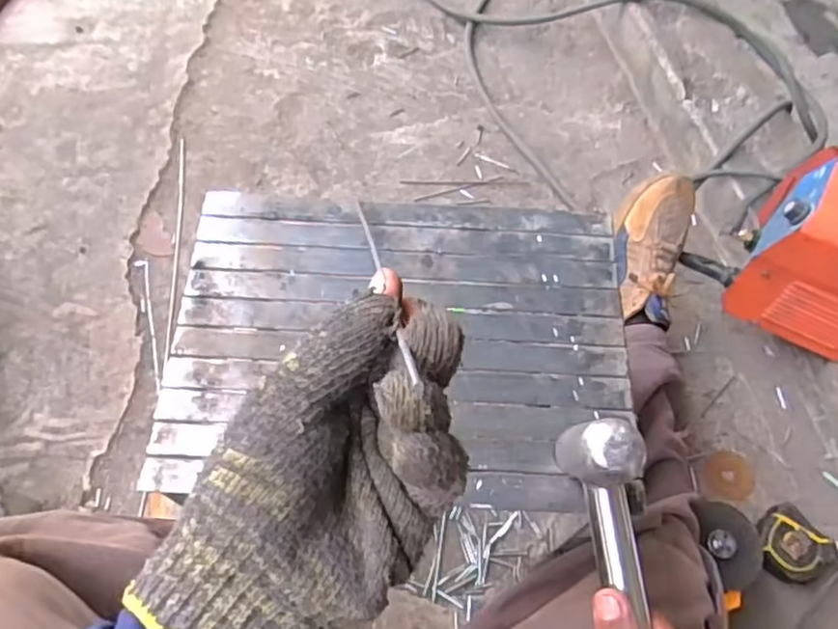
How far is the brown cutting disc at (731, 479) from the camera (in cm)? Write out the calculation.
Endpoints: (702, 475), (755, 475)
Actual size ≈ 7.0 cm
Size in pixels = 755 − 702 = 53 px
Focal length ≈ 660 px
Depth = focal length × actual size / size in pixels = 660 × 7.0 / 53 = 87.2 cm
